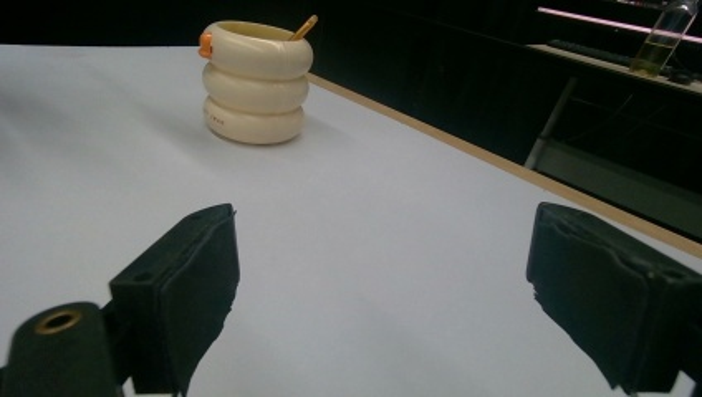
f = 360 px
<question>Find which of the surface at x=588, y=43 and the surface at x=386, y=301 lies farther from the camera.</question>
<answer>surface at x=588, y=43</answer>
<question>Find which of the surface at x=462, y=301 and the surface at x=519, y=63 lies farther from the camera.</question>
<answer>surface at x=519, y=63</answer>
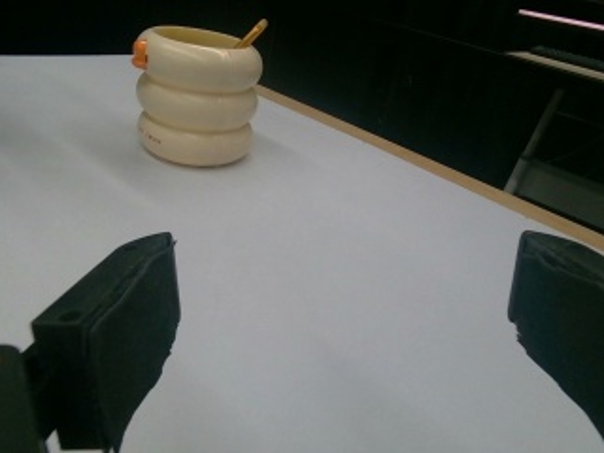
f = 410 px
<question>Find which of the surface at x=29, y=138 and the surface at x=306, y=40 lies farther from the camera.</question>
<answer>surface at x=306, y=40</answer>
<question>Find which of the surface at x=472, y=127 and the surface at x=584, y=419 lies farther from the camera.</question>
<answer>surface at x=472, y=127</answer>
